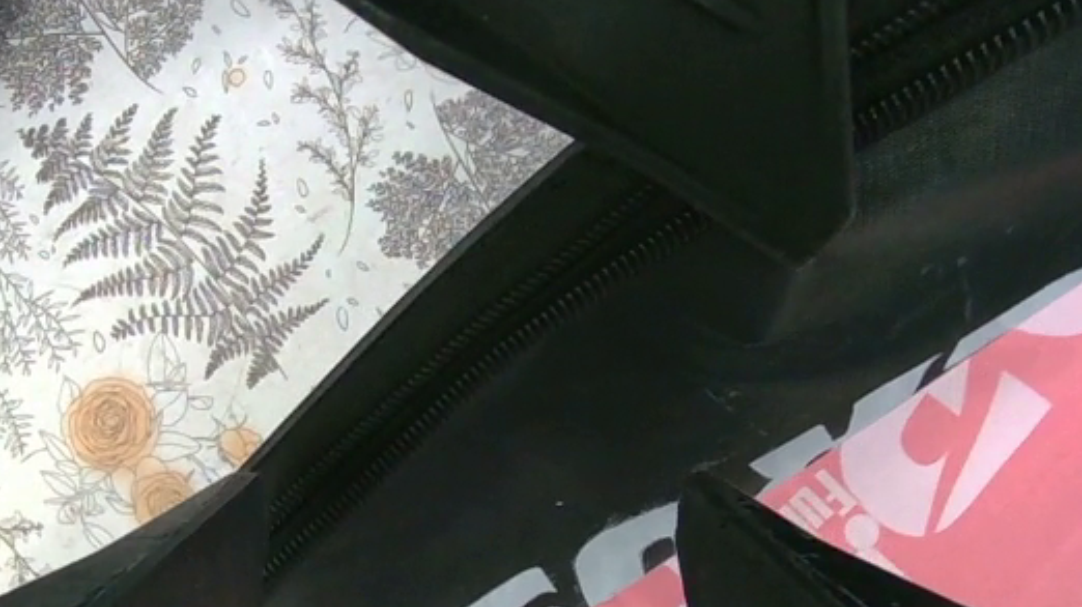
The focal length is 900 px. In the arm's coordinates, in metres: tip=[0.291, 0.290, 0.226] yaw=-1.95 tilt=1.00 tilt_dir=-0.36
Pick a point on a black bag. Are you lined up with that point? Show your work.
Black bag: at (560, 431)
Where the gripper would land if it went straight down: (473, 489)
Offset right in the picture ≈ 0.017 m
Offset up in the picture ≈ 0.010 m
Picture right, in the arm's axes = (cos(yaw), sin(yaw)) = (cos(-1.95), sin(-1.95)) = (-0.370, -0.929)
Picture up, in the arm's axes = (-sin(yaw), cos(yaw)) = (0.929, -0.370)
Move = offset right × picture right + offset up × picture up = 0.017 × (-0.370, -0.929) + 0.010 × (0.929, -0.370) = (0.003, -0.019) m
Target = tip + move = (0.291, 0.290) + (0.003, -0.019) = (0.294, 0.271) m
Distance to move = √(0.003² + (-0.019)²) = 0.019 m
Lined up (within 0.02 m)? 0.019 < 0.02, so yes
